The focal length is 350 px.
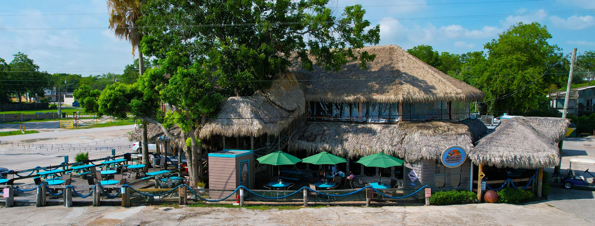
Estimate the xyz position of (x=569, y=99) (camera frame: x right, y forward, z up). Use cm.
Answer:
(4169, 5328, 199)

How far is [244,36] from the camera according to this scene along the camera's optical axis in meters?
18.9

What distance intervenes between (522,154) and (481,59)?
3174cm

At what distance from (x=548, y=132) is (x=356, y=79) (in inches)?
468

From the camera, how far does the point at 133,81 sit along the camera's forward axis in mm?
60906

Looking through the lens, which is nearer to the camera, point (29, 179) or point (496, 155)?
point (496, 155)

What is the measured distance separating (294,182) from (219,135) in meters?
4.75

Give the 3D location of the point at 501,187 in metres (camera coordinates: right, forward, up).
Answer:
(9.50, 16.20, -3.48)

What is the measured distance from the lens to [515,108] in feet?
135

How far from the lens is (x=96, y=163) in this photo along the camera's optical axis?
25.0 metres

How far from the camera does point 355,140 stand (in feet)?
59.9

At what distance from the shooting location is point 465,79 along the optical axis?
44.0 metres

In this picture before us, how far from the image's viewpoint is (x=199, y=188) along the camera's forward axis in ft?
51.1

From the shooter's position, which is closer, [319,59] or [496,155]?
[496,155]

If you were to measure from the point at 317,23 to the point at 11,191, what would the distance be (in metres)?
16.0

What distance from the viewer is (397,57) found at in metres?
21.7

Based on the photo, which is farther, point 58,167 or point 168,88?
point 58,167

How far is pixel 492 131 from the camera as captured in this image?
18.5m

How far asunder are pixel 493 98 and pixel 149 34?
1467 inches

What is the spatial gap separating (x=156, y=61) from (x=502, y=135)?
17856 mm

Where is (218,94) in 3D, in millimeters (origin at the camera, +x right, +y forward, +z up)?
(-3968, 17469, 941)
